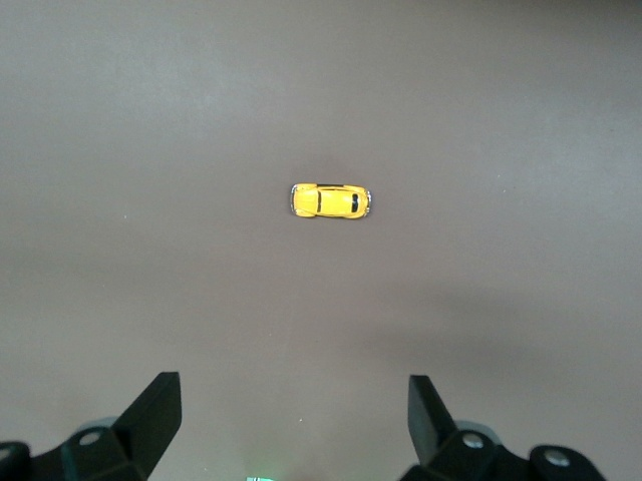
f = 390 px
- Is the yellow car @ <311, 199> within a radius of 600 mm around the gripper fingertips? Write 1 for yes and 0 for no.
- 1
